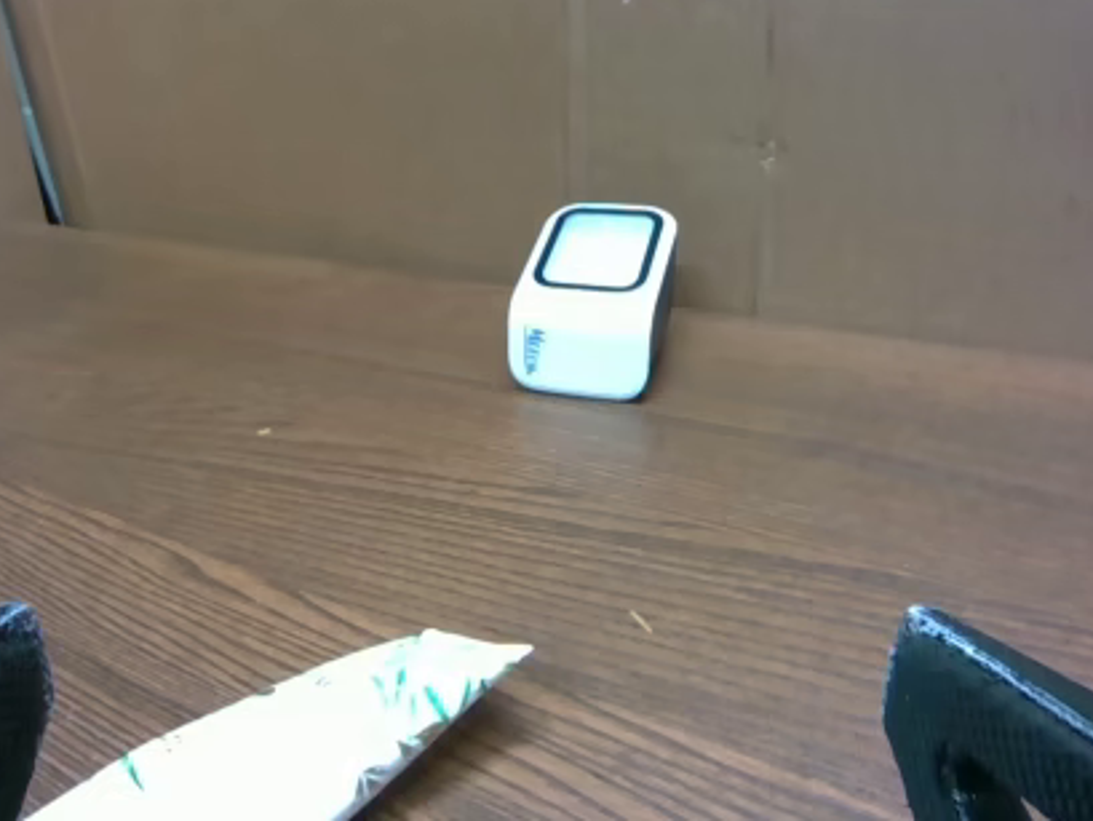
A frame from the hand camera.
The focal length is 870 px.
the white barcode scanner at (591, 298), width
93 millimetres
